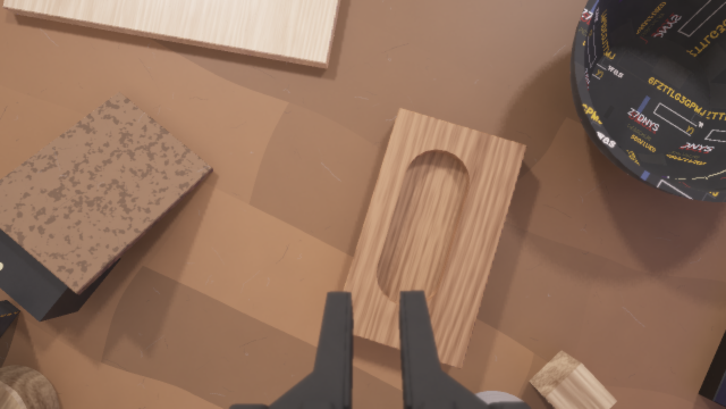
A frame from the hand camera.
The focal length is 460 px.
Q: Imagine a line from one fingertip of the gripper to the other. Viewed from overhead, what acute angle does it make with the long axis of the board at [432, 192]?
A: 72°
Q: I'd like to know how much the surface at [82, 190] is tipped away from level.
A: 23°
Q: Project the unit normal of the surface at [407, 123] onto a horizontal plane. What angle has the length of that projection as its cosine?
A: 90°
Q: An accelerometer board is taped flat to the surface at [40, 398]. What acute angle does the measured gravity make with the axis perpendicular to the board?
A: 90°
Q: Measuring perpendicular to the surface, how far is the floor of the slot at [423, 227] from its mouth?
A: 0.9 cm
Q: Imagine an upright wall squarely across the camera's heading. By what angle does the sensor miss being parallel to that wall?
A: 86°
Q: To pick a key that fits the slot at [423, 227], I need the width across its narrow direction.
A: 3.2 cm
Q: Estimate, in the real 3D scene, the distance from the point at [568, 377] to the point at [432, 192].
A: 10.8 cm
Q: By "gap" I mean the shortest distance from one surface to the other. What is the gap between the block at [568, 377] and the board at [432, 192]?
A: 3.9 cm
